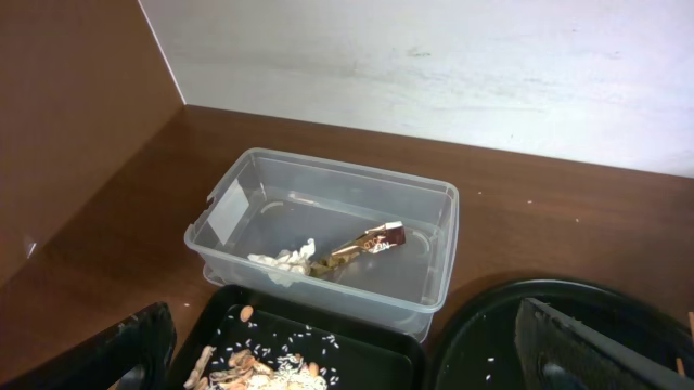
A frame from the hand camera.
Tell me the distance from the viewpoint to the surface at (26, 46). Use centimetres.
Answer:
49.5 centimetres
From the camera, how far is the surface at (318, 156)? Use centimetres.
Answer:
67.2 centimetres
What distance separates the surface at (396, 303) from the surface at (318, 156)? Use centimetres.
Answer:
37.6 centimetres
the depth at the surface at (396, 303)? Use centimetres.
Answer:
36.4 centimetres
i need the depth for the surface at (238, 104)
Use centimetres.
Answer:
76.6 centimetres
